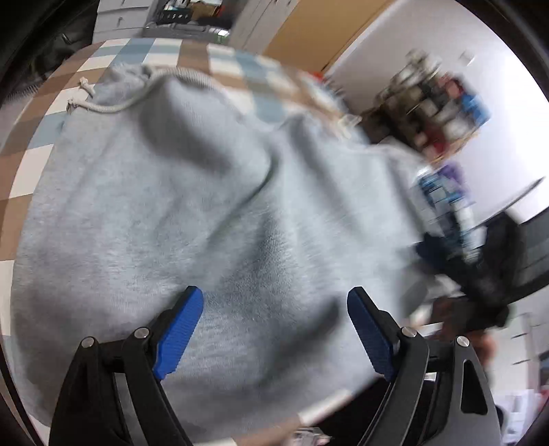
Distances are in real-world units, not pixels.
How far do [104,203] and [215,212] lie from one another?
8.7 cm

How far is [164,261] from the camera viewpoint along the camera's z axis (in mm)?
120

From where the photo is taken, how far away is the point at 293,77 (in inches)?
18.17

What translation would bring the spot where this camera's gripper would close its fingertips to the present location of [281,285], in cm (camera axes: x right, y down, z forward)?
(0.4, 0.0, 0.6)

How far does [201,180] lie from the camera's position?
15.1cm

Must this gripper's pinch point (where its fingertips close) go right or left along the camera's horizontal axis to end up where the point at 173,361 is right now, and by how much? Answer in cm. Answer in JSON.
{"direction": "left", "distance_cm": 4.2}

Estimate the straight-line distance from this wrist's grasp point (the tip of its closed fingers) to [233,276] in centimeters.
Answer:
2.8

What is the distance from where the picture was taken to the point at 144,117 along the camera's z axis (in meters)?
0.15

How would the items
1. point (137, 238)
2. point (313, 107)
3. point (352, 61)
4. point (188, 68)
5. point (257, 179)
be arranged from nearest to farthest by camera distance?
point (137, 238) < point (257, 179) < point (188, 68) < point (313, 107) < point (352, 61)

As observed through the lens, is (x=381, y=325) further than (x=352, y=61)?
No

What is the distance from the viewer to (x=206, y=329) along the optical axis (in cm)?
11.3

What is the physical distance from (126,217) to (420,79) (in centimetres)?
166.6

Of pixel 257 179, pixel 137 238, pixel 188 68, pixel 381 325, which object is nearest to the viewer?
pixel 381 325

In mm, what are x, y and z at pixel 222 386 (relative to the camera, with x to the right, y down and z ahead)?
(-32, 93, 100)

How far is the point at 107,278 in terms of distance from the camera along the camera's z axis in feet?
0.32

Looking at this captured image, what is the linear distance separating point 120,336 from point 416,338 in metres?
0.15

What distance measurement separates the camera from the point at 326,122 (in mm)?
411

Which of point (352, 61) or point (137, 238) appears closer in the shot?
point (137, 238)

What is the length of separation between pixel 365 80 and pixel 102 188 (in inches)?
88.78

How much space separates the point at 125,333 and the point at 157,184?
107 mm

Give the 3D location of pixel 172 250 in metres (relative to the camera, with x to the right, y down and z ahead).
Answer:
(-0.066, 0.012, 0.124)

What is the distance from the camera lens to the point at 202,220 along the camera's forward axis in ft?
0.46

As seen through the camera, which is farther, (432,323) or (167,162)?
(432,323)

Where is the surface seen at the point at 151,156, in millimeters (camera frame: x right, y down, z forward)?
(-102, -62, 144)

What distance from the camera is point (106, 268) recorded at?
3.93 inches

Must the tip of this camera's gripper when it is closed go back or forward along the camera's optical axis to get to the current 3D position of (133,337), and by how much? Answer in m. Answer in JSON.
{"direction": "back", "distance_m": 0.066}

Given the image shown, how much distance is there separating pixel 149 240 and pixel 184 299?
0.05 meters
